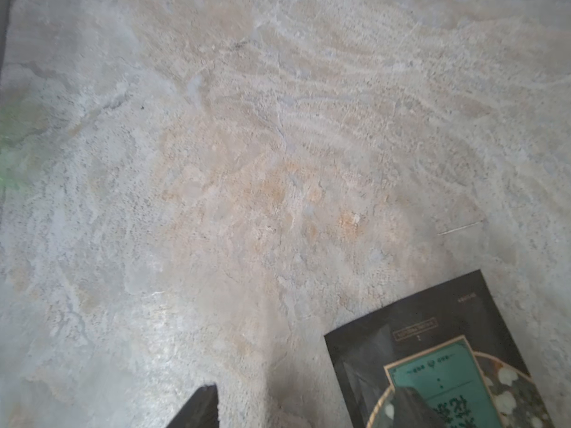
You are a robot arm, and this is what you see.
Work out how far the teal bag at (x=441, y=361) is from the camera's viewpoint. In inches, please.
5.0 inches from the camera.
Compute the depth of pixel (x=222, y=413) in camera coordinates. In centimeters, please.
Its depth is about 13.3 centimeters.
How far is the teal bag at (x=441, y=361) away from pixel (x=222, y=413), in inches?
The distance is about 3.7 inches.
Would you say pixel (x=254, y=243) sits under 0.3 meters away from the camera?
yep
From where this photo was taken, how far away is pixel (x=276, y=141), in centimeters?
17.5 centimeters from the camera.
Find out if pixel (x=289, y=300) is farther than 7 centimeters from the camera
yep
